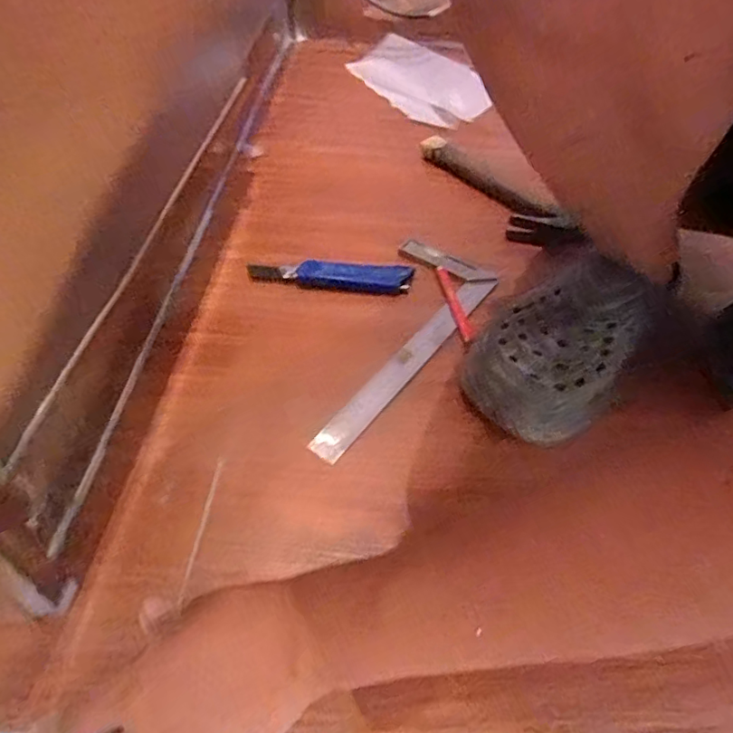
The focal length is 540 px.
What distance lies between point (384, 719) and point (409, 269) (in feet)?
1.383

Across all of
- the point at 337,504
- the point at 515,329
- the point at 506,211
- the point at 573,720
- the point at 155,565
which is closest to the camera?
the point at 573,720

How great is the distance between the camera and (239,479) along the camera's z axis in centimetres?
42.4

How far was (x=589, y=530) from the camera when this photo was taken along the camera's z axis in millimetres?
439

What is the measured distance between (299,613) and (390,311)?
342mm

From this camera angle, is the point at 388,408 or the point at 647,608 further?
the point at 388,408

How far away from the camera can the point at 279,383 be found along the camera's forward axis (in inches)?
19.04

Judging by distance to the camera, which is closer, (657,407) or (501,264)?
(657,407)

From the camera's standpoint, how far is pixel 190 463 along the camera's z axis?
0.430 metres

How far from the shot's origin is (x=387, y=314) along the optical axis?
0.556 m

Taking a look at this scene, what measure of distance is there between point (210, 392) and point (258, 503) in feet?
0.387

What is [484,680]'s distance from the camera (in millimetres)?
335

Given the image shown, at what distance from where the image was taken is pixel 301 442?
1.474 feet

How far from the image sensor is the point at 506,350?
1.486 ft

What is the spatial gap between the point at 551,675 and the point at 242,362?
34.7 centimetres

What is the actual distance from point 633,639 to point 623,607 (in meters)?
0.023

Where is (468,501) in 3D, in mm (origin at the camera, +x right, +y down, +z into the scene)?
(80, 106, 421)

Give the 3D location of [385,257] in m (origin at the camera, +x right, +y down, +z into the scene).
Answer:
(0.022, -0.130, 0.631)

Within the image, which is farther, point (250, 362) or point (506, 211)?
point (506, 211)

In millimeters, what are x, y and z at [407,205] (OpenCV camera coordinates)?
(56, -218, 719)

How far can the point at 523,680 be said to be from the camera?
0.337 m

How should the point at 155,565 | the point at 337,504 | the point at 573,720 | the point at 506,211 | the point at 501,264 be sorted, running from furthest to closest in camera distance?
the point at 506,211
the point at 501,264
the point at 337,504
the point at 155,565
the point at 573,720

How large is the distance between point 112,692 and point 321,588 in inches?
4.60
